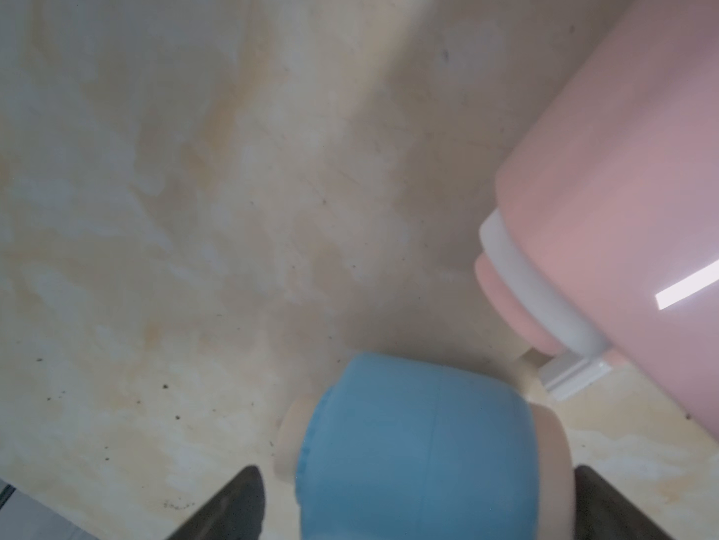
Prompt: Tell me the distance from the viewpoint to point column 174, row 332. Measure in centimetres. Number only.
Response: 13.9

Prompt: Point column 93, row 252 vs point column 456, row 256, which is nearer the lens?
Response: point column 456, row 256

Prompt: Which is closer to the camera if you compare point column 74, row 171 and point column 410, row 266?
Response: point column 410, row 266

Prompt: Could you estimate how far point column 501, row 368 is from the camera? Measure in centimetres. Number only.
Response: 10.4

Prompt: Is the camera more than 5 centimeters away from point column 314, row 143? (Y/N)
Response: Y.

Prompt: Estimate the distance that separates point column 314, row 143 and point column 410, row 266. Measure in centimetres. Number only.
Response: 4.1

